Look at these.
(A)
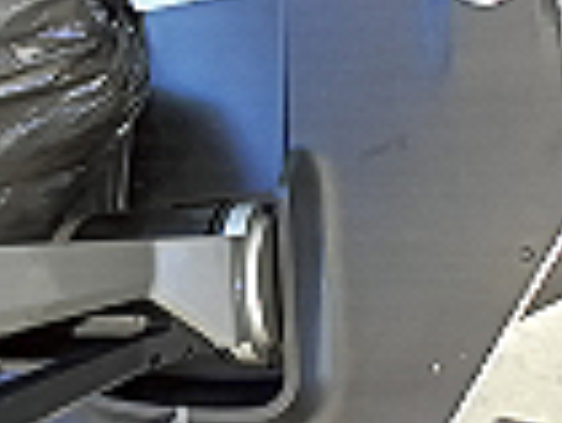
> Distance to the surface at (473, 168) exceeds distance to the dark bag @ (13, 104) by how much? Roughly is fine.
Approx. 7 cm
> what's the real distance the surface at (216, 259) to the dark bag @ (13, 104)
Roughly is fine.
Approx. 17 cm
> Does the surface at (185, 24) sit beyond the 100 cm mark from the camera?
No
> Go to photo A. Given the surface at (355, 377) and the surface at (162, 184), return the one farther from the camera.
The surface at (162, 184)
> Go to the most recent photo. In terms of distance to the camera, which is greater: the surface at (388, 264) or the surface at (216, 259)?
The surface at (388, 264)
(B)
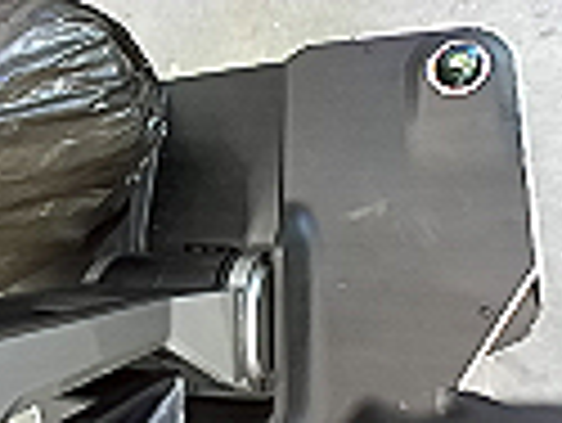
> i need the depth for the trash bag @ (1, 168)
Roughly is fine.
Approx. 26 cm
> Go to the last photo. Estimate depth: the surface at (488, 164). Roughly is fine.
Approx. 39 cm
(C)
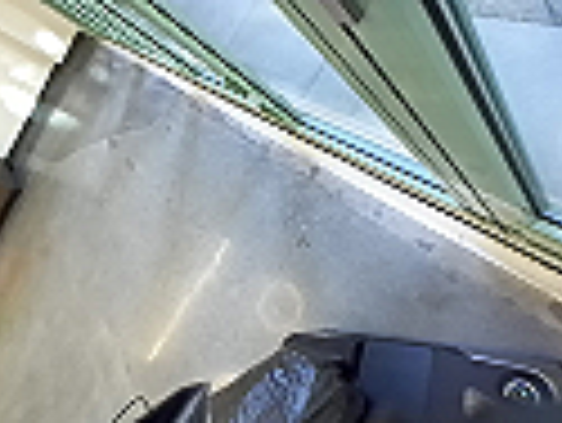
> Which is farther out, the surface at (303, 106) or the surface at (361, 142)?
The surface at (303, 106)
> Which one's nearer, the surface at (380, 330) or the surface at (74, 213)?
The surface at (380, 330)
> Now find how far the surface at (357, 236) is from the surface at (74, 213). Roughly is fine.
Approx. 222 cm
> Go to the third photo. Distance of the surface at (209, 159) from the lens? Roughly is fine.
Approx. 206 cm
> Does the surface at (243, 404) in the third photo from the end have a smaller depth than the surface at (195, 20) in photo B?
Yes
